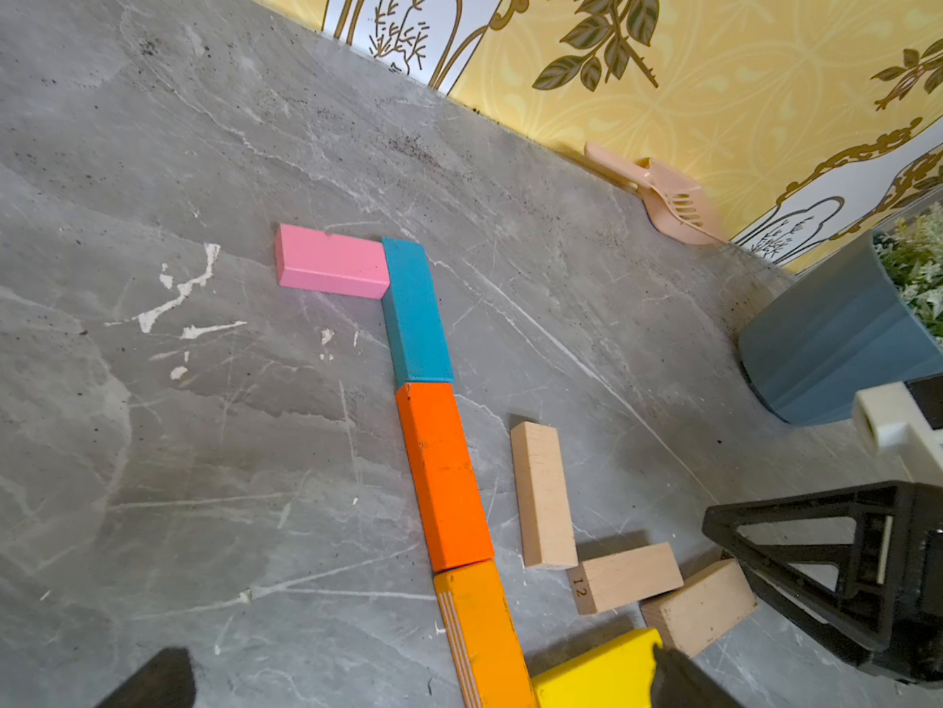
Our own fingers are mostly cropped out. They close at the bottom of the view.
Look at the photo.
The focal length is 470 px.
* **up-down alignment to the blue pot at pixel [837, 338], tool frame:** 3.4 cm down
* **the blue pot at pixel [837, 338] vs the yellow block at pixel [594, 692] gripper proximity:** the yellow block
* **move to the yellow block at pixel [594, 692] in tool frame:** 8.5 cm to the right, 12.4 cm down, 7.9 cm forward
